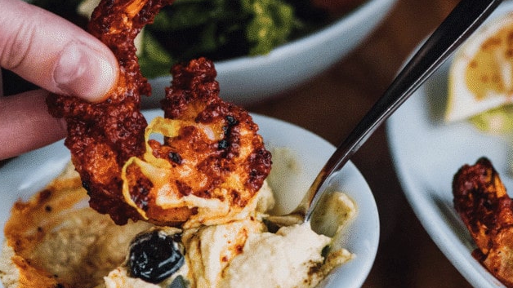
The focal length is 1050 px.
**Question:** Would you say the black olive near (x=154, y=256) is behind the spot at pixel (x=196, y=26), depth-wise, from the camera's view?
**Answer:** No

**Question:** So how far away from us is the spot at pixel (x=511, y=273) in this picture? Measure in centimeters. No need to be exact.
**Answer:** Depth: 33 centimeters.

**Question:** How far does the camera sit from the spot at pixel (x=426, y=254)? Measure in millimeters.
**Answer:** 371 millimeters from the camera.

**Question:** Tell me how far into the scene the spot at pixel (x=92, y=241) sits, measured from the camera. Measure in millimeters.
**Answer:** 337 millimeters, roughly.

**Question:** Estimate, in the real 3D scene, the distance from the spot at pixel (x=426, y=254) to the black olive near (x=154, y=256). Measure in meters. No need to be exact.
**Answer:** Close to 0.11 meters.

